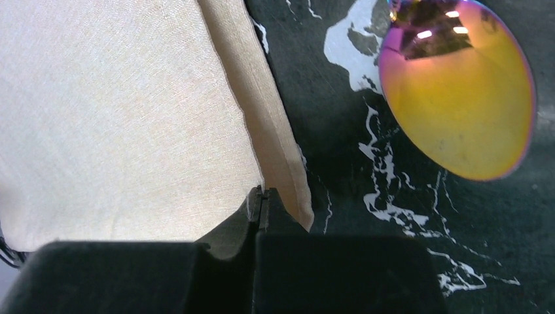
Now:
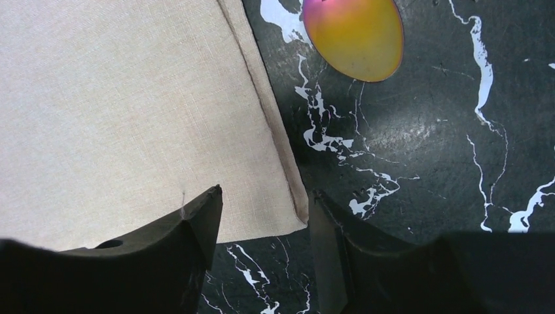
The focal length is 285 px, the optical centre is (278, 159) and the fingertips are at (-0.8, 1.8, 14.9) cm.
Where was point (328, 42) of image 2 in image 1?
[411, 104]
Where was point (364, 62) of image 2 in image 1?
[460, 143]
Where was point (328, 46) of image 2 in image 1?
[409, 110]
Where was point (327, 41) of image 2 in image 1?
[409, 103]
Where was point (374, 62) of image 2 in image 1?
[475, 146]
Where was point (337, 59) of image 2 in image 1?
[418, 132]
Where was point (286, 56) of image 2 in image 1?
[352, 106]
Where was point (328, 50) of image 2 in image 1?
[408, 115]
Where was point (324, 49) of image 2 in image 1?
[401, 112]
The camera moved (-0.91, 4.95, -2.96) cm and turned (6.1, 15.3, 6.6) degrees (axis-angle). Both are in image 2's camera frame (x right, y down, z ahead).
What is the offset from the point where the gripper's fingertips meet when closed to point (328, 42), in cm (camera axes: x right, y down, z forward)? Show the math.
Match in image 1: (411, 104)
Lens distortion: small
Without the rotation = (411, 104) rotated by (-6.1, -15.3, -6.6) degrees = (321, 129)
Parallax in y = 129 - 42 = 87 px
Pixels from centre = 129 - 159 = -30 px
Depth = (focal length × move down - pixels from centre × move ahead) / parallax = (285 × 4.95 - (-30) × (-2.96)) / 87 = (1410.75 - 88.8) / 87 = 1321.95 / 87 = 15.2 cm
Right of the camera = (x - centre x) × depth / focal length = (328 - 278) × 15.2 / 285 = 2.7 cm
Down from the camera = (y - centre y) × depth / focal length = (42 - 159) × 15.2 / 285 = -6.2 cm
Offset = (right, down, depth) - fingertips = (2.7, -6.2, 15.2) - (-0.8, 1.8, 14.9) = (3.5, -8.0, 0.3) cm
If I closed now, would that point be between the fingertips? no
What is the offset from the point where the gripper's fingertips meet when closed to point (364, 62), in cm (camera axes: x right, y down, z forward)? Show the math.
Match in image 1: (460, 143)
Lens distortion: small
Without the rotation = (460, 143) rotated by (-6.1, -15.3, -6.6) degrees = (365, 159)
Parallax in y = 159 - 62 = 97 px
Pixels from centre = 159 - 159 = 0 px
Depth = (focal length × move down - pixels from centre × move ahead) / parallax = (285 × 4.95 - 0 × (-2.96)) / 97 = (1410.75 - 0) / 97 = 1410.75 / 97 = 14.5 cm
Right of the camera = (x - centre x) × depth / focal length = (364 - 278) × 14.5 / 285 = 4.4 cm
Down from the camera = (y - centre y) × depth / focal length = (62 - 159) × 14.5 / 285 = -4.9 cm
Offset = (right, down, depth) - fingertips = (4.4, -4.9, 14.5) - (-0.8, 1.8, 14.9) = (5.2, -6.7, -0.4) cm
If I closed now, would that point be between the fingertips? no
